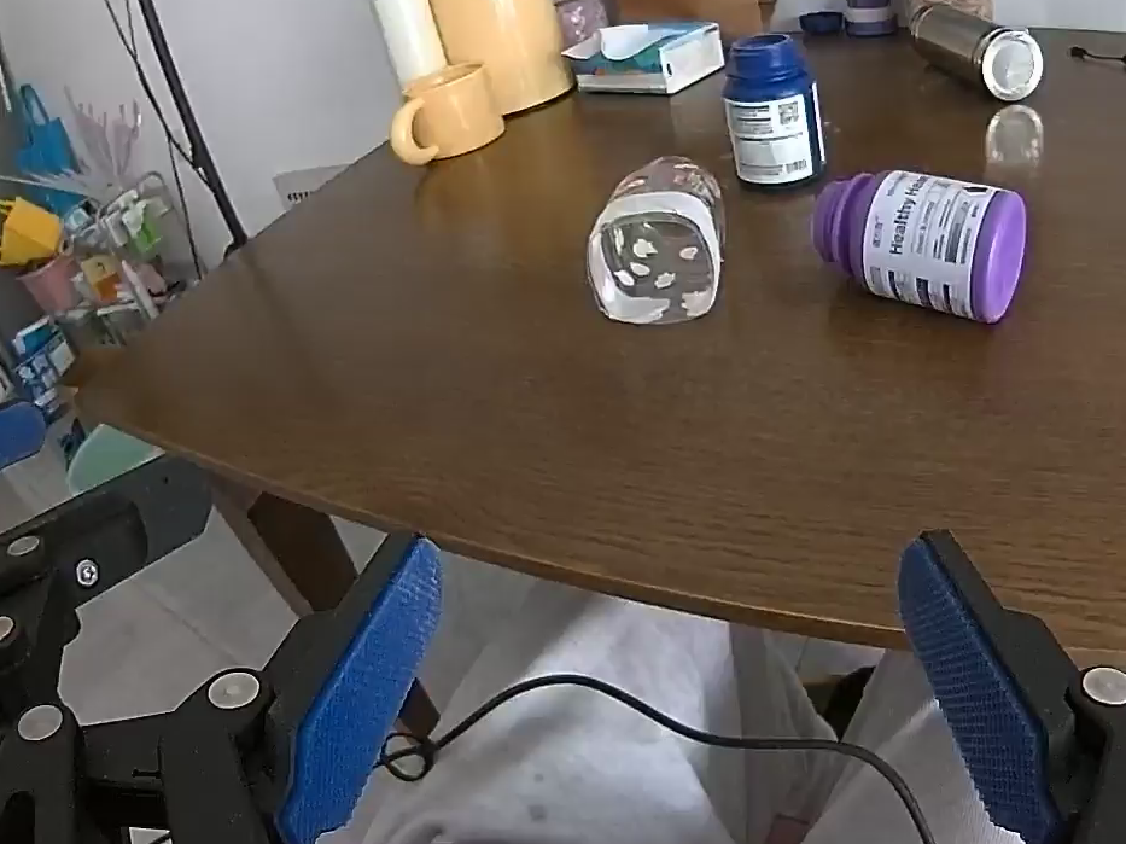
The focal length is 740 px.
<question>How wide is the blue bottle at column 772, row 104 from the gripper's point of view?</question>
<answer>about 0.061 m</answer>
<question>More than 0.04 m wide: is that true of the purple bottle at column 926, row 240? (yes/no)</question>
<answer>yes</answer>
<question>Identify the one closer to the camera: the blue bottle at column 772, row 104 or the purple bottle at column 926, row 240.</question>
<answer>the purple bottle</answer>
